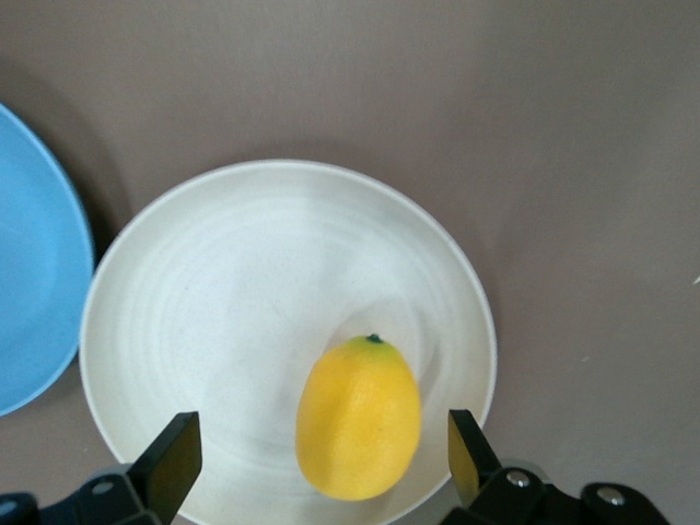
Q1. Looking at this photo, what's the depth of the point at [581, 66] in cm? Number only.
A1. 21.3

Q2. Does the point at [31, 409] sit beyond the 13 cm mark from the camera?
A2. Yep

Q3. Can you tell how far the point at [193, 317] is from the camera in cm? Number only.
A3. 23.4

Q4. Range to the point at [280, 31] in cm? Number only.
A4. 21.1

